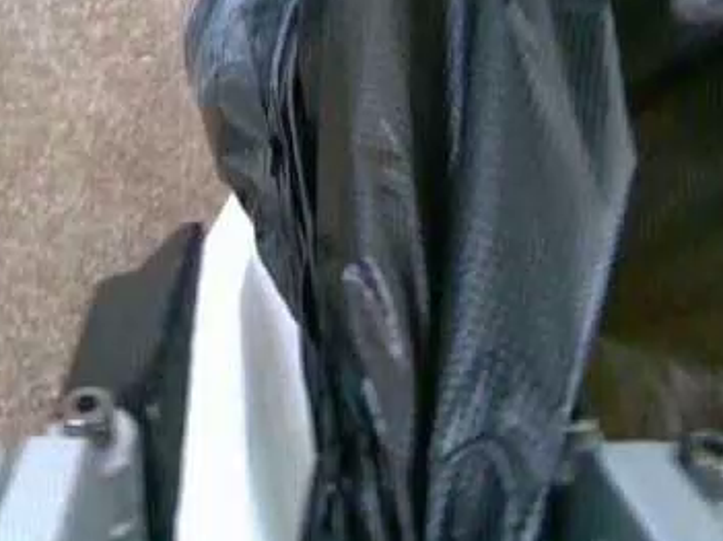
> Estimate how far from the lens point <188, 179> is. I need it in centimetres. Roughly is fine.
approximately 37 cm
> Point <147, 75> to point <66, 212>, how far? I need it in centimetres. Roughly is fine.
approximately 8 cm
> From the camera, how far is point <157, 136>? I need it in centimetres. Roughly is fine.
approximately 36 cm
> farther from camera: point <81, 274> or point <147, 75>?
point <147, 75>
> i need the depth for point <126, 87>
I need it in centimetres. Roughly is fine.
approximately 36 cm
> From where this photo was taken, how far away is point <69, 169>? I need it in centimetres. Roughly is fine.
approximately 32 cm
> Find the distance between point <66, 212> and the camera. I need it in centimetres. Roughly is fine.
approximately 32 cm
